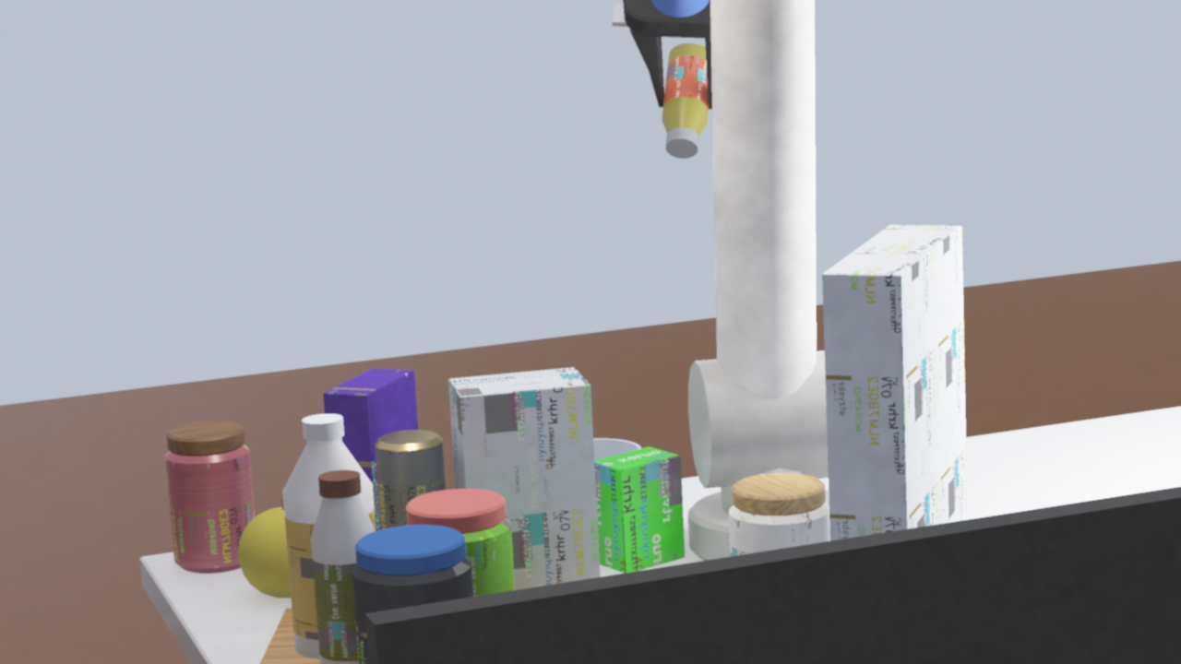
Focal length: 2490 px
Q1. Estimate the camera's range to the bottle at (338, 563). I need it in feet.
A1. 5.8 ft.

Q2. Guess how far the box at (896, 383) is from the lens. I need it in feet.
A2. 5.5 ft.

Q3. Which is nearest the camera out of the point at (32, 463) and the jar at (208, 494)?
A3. The jar at (208, 494).

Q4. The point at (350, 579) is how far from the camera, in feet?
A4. 5.8 ft.

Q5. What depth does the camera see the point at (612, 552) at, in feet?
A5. 6.6 ft.

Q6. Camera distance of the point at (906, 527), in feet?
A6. 5.6 ft.

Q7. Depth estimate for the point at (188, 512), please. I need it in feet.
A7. 6.8 ft.

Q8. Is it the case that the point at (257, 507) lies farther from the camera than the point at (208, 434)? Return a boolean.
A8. True

